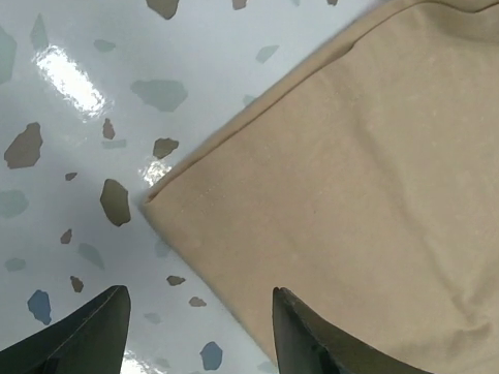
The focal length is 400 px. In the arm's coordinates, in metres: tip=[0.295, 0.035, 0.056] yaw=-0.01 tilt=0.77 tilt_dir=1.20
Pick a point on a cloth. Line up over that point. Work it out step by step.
Cloth: at (376, 187)
Where the gripper would land: (170, 268)
Error right in the image: about 0.119 m
Error up in the image: about 0.039 m
Image right, in the arm's axes = (cos(yaw), sin(yaw)) = (cos(-0.01), sin(-0.01)) = (1.000, -0.010)
Image up, in the arm's axes = (-sin(yaw), cos(yaw)) = (0.010, 1.000)
Move = error right * image right + error up * image up = 0.119 * (1.000, -0.010) + 0.039 * (0.010, 1.000) = (0.119, 0.038) m
Target = tip + move = (0.295, 0.035) + (0.119, 0.038) = (0.414, 0.073) m
Distance to move = sqrt(0.119^2 + 0.038^2) = 0.125 m
Lined up before moving (within 0.02 m)? 0.125 >= 0.02, so no
